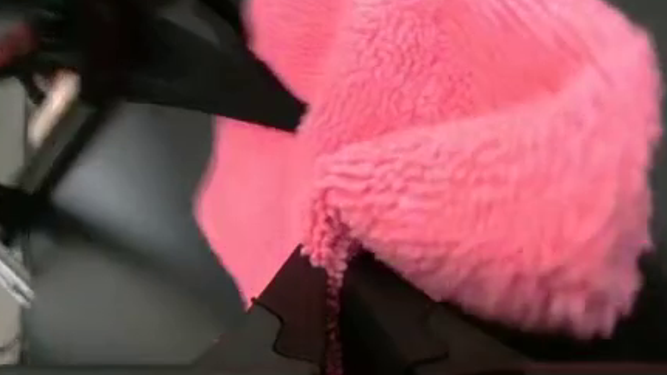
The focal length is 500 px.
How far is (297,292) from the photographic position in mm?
78

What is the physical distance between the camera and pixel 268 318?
6.9cm

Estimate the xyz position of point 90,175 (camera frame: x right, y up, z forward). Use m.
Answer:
(-0.229, 0.011, 0.448)

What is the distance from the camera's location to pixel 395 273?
0.294 feet

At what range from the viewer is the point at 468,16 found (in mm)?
95

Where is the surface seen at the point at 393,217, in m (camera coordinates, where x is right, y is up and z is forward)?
(0.010, -0.005, 0.090)

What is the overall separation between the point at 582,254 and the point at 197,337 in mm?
235

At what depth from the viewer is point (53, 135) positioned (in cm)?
49.8

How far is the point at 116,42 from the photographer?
15.2 centimetres

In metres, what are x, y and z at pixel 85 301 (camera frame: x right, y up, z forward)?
(-0.190, -0.087, 0.366)

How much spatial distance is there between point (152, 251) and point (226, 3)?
0.219m

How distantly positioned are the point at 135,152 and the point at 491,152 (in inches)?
14.70

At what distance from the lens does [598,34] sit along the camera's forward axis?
87 mm

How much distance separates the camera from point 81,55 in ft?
0.502

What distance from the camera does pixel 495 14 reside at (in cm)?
9.2

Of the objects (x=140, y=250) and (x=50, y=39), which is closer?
(x=50, y=39)

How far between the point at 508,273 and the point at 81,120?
0.484m

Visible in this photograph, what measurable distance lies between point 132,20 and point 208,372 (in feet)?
0.474

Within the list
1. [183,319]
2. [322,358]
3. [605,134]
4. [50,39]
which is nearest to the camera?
[322,358]

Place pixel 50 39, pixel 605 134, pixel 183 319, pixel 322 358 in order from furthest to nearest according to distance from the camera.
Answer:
pixel 183 319 > pixel 50 39 > pixel 605 134 > pixel 322 358

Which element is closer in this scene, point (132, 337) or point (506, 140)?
point (506, 140)

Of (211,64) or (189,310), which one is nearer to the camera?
(211,64)

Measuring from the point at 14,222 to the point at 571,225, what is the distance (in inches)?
21.55
